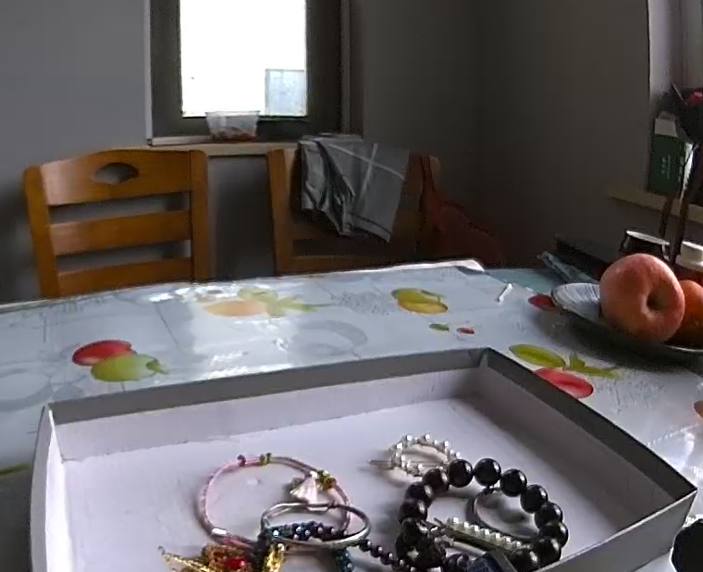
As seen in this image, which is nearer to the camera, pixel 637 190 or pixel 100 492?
pixel 100 492

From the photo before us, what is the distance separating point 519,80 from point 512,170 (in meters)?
0.245

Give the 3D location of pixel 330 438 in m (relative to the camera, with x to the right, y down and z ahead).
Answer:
(-0.011, 0.088, 0.322)

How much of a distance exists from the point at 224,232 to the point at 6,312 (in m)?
0.828

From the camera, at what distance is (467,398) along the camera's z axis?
1.268 feet

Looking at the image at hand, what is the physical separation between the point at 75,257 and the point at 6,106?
0.400 meters

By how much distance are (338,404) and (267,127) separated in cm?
111.4

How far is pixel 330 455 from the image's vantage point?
0.305 m

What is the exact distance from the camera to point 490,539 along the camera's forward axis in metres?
0.238

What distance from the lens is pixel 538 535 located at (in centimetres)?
23.4

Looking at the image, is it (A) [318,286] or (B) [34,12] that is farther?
(B) [34,12]

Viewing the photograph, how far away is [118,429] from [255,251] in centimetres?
109.7

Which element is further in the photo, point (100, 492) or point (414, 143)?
point (414, 143)

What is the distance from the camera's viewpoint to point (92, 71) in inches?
45.72

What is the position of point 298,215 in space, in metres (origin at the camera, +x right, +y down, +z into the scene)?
(-0.114, -0.158, 1.261)

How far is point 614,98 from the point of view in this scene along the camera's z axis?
1113 mm

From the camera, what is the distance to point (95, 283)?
1169mm

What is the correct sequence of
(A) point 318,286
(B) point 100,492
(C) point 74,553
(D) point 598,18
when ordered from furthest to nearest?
(D) point 598,18 → (A) point 318,286 → (B) point 100,492 → (C) point 74,553

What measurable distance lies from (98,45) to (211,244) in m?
0.556

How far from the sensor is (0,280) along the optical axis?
1.141m

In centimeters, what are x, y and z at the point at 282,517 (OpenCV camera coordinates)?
(-3.1, 10.8, 24.9)

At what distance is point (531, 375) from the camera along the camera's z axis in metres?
0.358

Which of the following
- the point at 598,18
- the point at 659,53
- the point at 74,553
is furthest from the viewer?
the point at 598,18
